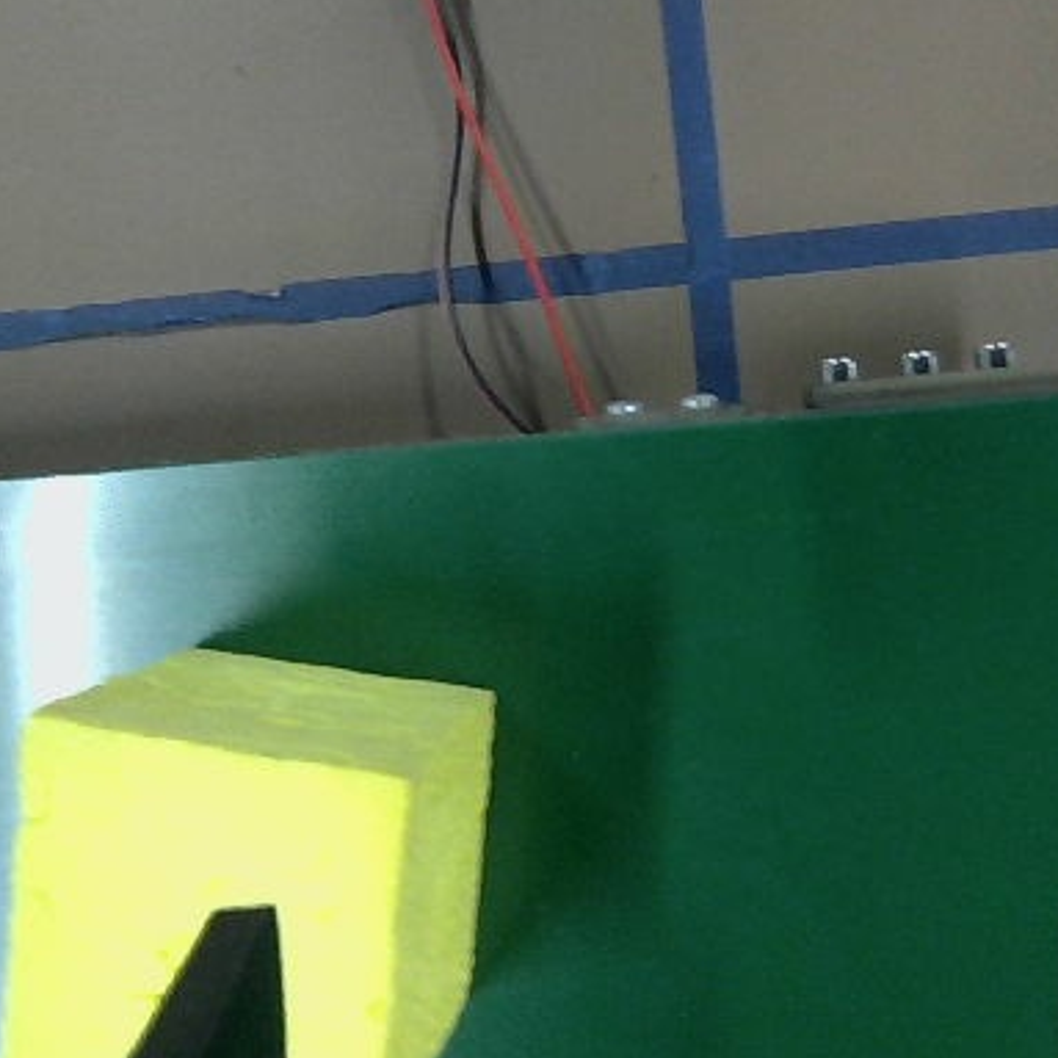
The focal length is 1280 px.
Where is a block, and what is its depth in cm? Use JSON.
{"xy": [247, 879], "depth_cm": 19.2}
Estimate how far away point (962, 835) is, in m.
0.231
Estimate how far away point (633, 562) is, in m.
0.237
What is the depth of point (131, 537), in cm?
24.9
